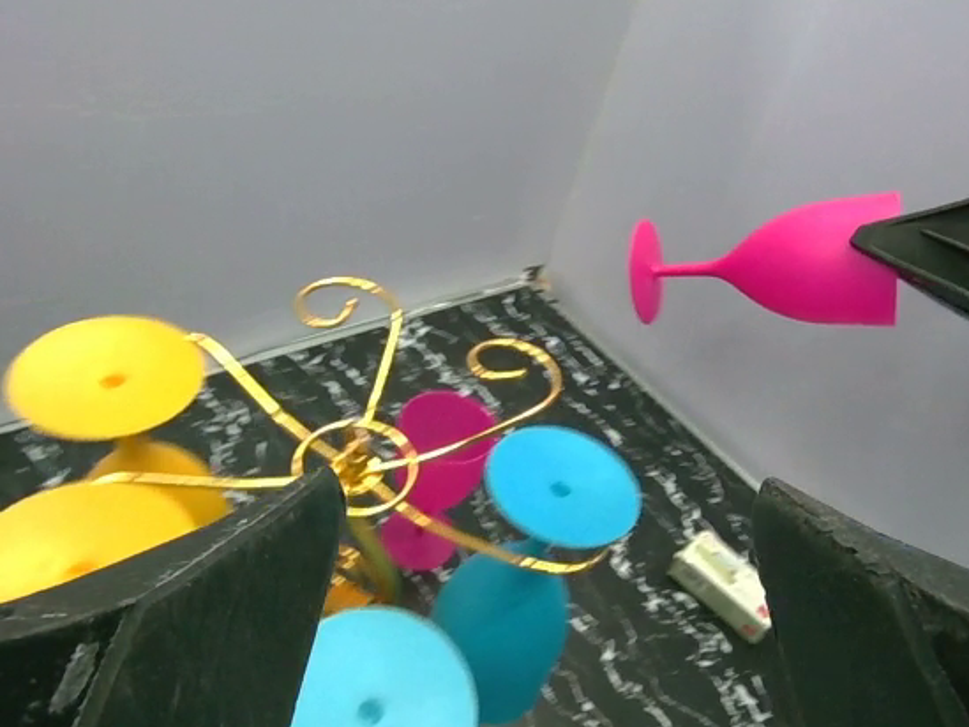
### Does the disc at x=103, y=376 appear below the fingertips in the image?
No

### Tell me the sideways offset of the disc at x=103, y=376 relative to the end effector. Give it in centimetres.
Left by 19.5 centimetres

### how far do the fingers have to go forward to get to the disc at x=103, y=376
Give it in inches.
4.7 inches

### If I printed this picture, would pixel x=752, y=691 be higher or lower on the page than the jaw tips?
Lower

